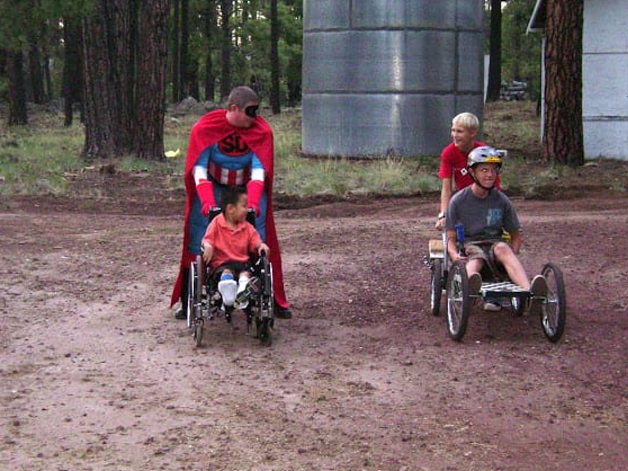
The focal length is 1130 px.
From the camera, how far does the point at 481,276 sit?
8141 mm

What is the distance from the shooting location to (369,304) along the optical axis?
9393 mm

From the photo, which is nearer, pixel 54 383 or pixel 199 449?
pixel 199 449

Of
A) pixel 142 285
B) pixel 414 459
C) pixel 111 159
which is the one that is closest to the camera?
pixel 414 459

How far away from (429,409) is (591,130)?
16.1 m

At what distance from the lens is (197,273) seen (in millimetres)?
7929

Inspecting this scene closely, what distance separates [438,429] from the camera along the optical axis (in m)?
6.25

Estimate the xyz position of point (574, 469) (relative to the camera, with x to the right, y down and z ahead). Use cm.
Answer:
(131, 117, 567)

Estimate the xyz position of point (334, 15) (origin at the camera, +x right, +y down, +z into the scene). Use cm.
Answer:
(41, -432, 2225)

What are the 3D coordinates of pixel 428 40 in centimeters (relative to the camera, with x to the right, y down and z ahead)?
(222, -379, 2194)

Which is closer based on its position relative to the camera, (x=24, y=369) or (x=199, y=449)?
(x=199, y=449)

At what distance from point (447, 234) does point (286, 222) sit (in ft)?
21.1

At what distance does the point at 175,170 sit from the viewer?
68.3 ft

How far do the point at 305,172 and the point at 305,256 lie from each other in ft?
26.5

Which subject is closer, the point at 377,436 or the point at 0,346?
the point at 377,436

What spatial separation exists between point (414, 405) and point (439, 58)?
16.1 metres

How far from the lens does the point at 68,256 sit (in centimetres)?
1174

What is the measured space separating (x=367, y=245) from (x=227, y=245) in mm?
4219

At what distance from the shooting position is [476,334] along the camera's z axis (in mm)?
8298

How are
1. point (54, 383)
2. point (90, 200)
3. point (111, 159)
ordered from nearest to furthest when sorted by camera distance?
point (54, 383), point (90, 200), point (111, 159)

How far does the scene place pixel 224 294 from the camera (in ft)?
25.3

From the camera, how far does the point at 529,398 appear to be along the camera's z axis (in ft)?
22.4

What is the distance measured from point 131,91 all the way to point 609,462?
66.6 ft
